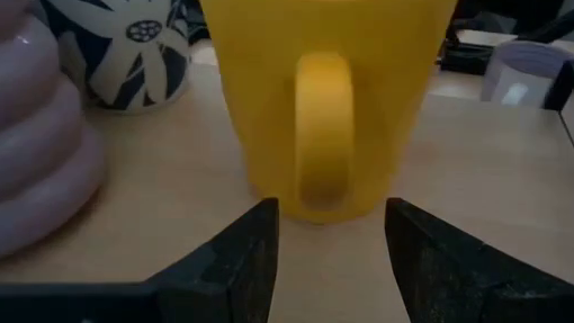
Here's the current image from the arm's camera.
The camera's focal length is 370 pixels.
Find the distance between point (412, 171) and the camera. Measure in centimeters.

18.0 cm.

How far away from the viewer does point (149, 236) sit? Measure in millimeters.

155 mm.

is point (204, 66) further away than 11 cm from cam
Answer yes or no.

Yes.

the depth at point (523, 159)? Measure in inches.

7.3 in.

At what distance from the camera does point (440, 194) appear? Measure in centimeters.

16.8 cm.

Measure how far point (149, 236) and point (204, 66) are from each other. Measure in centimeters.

15.6 cm.

